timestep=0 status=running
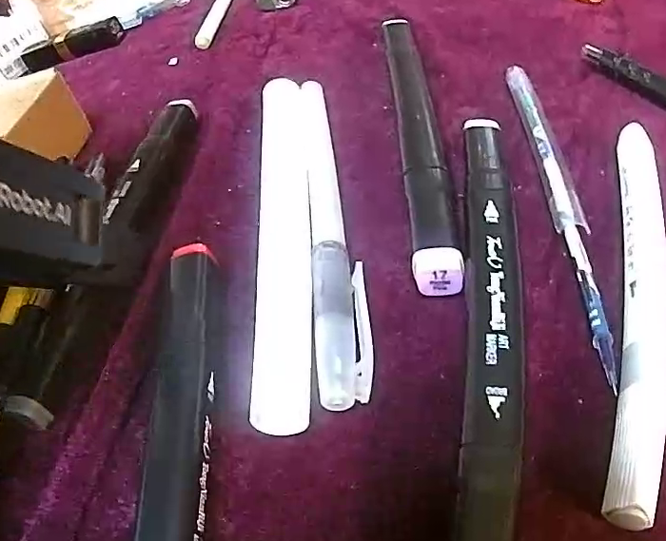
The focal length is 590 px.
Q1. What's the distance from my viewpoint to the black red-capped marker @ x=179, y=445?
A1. 4.9 inches

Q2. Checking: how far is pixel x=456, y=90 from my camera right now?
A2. 8.6 inches

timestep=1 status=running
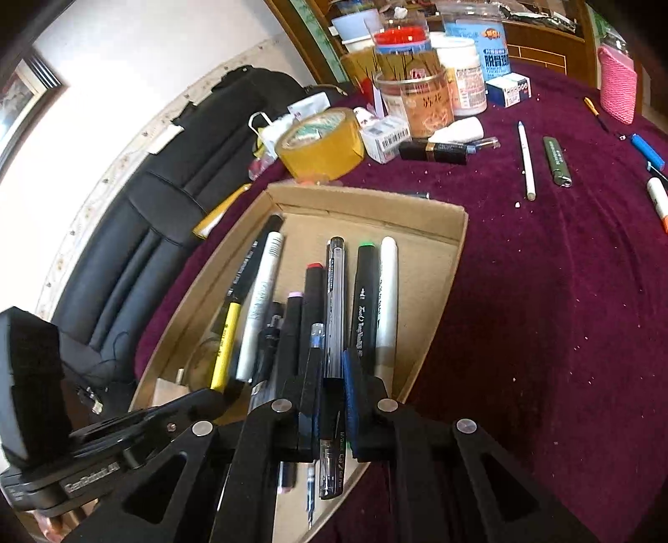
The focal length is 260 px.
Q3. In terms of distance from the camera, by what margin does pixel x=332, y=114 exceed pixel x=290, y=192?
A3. 1.5 inches

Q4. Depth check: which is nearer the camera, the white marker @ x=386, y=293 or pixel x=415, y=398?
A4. pixel x=415, y=398

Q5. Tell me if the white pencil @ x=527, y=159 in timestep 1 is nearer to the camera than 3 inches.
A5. no

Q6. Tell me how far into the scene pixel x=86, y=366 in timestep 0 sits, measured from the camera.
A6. 6.2 inches

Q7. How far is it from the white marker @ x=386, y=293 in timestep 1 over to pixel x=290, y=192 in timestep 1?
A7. 5.5 inches

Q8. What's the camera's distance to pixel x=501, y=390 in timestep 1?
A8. 4.8 inches

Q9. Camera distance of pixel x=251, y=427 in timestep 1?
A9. 2.6 inches

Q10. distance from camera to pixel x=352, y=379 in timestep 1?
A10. 3.7 inches

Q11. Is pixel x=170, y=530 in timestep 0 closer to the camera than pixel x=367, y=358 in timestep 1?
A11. yes

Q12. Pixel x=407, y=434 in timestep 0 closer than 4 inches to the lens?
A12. no

